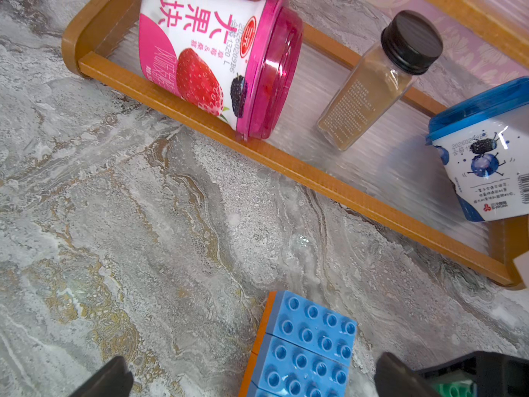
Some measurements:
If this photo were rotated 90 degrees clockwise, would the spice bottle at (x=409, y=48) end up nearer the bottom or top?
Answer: Bottom
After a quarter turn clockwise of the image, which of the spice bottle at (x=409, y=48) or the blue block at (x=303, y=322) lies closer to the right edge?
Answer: The spice bottle
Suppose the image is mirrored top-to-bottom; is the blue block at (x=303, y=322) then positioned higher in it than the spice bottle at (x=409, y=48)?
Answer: Yes
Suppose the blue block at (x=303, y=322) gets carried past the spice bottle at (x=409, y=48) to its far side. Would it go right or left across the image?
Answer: Right
